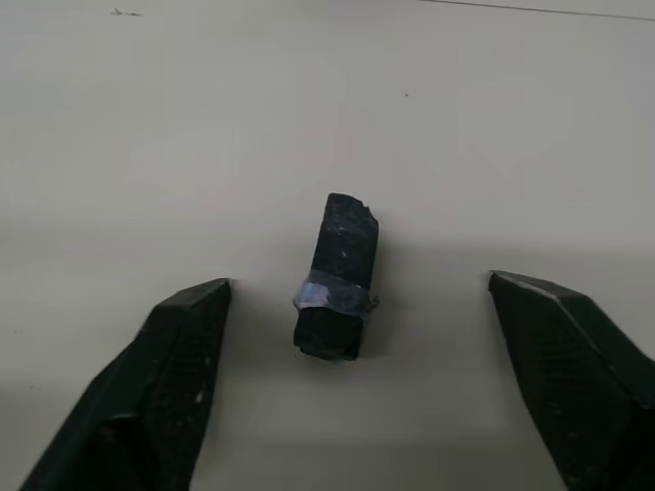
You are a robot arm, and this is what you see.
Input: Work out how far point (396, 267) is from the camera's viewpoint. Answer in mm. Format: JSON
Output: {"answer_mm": 108}
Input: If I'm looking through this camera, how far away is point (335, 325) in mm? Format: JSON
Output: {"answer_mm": 86}
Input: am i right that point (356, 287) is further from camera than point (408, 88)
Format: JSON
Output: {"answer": false}
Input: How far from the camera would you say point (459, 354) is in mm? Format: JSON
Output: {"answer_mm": 100}
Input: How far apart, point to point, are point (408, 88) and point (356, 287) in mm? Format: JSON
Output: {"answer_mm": 77}
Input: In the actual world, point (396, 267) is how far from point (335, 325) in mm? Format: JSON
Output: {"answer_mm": 30}
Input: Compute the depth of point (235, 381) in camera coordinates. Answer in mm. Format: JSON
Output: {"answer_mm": 96}
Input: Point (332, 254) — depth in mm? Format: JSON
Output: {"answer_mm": 92}
